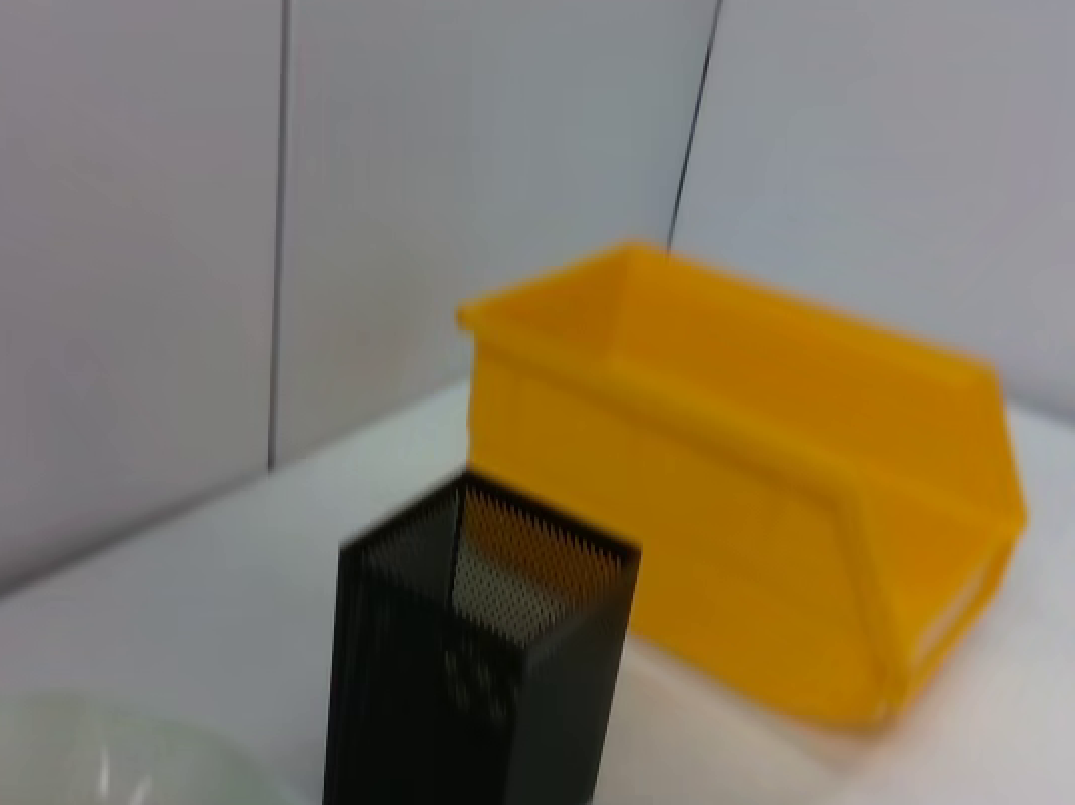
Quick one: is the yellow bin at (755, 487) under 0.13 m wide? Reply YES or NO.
NO
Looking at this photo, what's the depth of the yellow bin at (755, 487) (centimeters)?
46.7 cm, roughly.
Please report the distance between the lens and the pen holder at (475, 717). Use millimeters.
The camera is 373 mm from the pen holder at (475, 717).
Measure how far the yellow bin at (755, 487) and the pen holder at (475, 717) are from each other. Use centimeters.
16.0 cm
